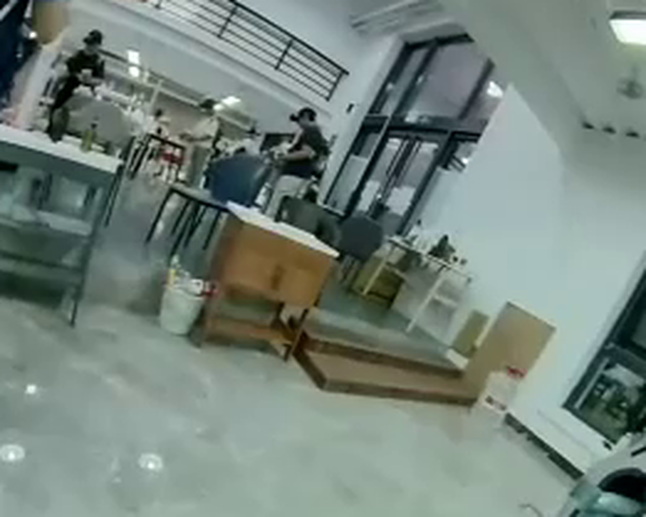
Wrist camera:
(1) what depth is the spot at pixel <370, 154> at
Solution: It's roughly 601 cm from the lens.
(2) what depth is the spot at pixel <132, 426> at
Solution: It's roughly 121 cm from the lens.
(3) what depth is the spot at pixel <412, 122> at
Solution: It's roughly 571 cm from the lens.
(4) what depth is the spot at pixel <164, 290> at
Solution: It's roughly 208 cm from the lens.
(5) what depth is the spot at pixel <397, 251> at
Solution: It's roughly 431 cm from the lens.
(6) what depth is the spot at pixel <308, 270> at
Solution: It's roughly 219 cm from the lens.
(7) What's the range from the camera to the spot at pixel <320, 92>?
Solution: It's about 647 cm away.
